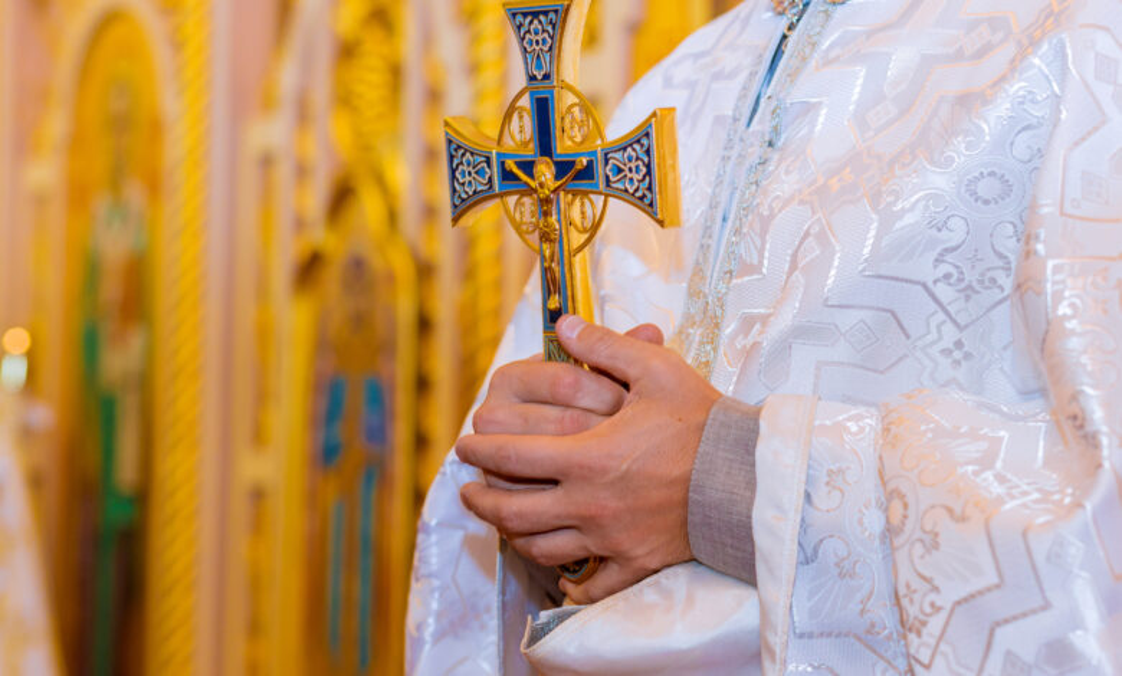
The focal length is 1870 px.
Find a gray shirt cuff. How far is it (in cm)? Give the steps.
Position in the image: (725, 491)
Endpoints: (722, 571), (730, 397)
Apparent size = sqrt((730 - 722)^2 + (571 - 397)^2) = 174 px
Real size ≈ 7.1 cm
Distance from the camera = focal length * real size / apparent size = 1870 * 7.1 / 174 = 76.3 cm
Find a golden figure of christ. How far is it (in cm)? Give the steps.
Position in the image: (548, 219)
Endpoints: (544, 157), (554, 311)
Apparent size = sqrt((554 - 544)^2 + (311 - 157)^2) = 154 px
Real size ≈ 6.8 cm
Distance from the camera = focal length * real size / apparent size = 1870 * 6.8 / 154 = 82.6 cm
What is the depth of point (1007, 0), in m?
0.823
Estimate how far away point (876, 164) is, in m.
0.819
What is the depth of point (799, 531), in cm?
74.5
